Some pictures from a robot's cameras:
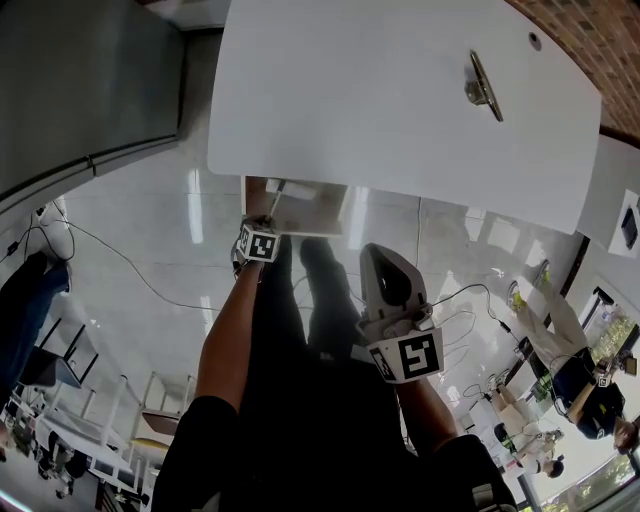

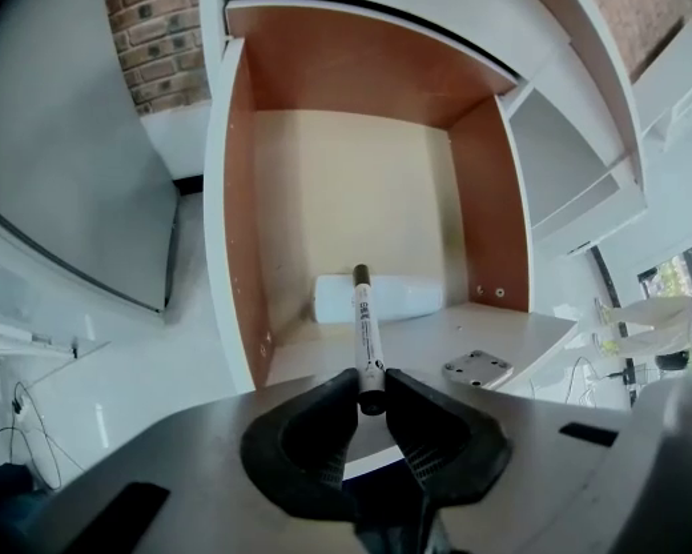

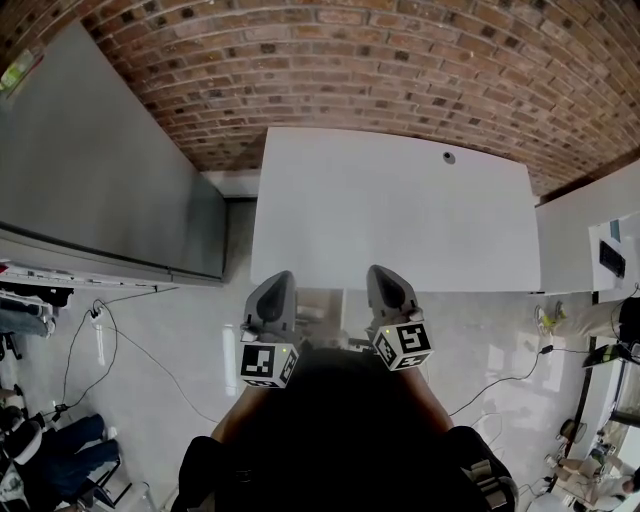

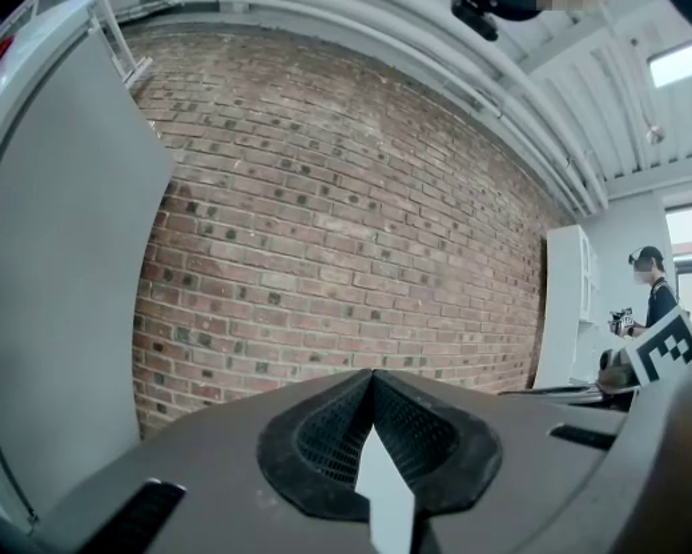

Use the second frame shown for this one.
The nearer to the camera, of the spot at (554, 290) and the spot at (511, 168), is the spot at (511, 168).
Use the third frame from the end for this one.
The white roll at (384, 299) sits 8.3 inches from the camera.
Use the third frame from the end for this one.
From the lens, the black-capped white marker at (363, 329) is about 4.7 inches away.
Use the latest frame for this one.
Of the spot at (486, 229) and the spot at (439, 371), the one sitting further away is the spot at (486, 229).
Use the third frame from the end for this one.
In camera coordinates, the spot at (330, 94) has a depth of 7.1 inches.
